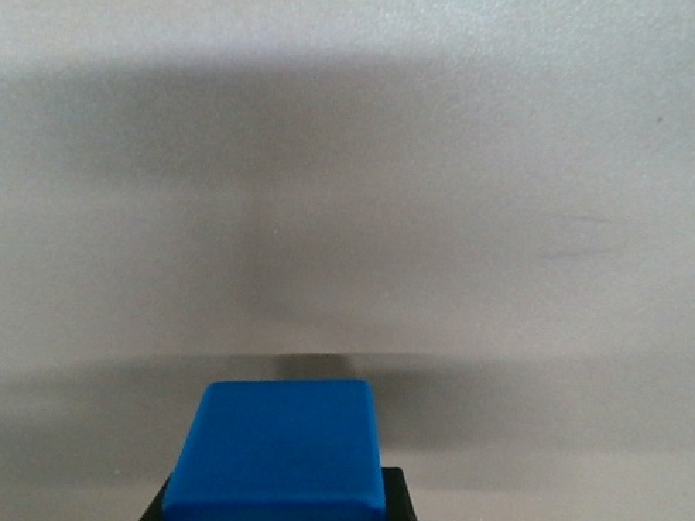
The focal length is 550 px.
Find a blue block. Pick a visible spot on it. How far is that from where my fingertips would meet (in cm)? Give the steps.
Where the fingertips would meet: at (285, 493), depth ≈ 16.4 cm
Blue block: at (276, 514), depth ≈ 11.9 cm
Forward = object depth − fingertip depth = 11.9 − 16.4 = -4.5 cm
Right of the fingertips ≈ 0.1 cm
Down from the fingertips ≈ -1.2 cm
Straight-line distance = √(forward² + right² + down²) = √((-4.5)² + 0.1² + (-1.2)²) = 4.7 cm
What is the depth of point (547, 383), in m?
0.177
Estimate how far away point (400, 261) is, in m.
0.165
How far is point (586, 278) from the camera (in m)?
0.162
